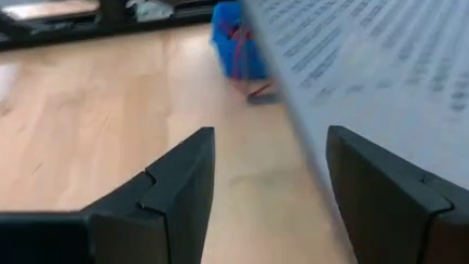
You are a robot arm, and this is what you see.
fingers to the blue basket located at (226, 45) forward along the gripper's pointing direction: 11.4 inches
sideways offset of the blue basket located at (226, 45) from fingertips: 0.9 inches to the left
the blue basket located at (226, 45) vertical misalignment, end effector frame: 1.9 inches down
